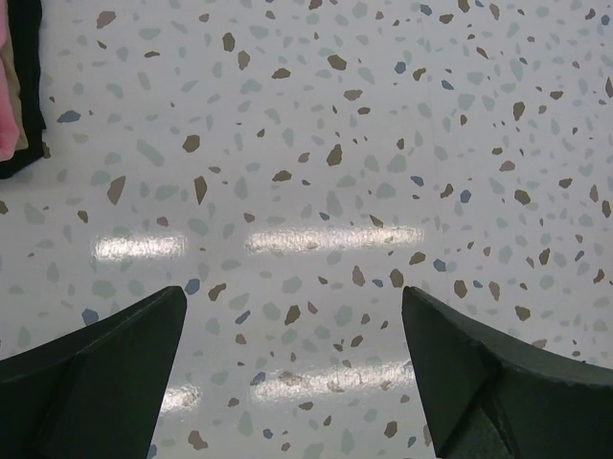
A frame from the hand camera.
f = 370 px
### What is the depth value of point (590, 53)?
0.456 m

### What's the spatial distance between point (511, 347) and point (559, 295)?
0.397 m

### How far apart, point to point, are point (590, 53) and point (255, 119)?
0.424 m

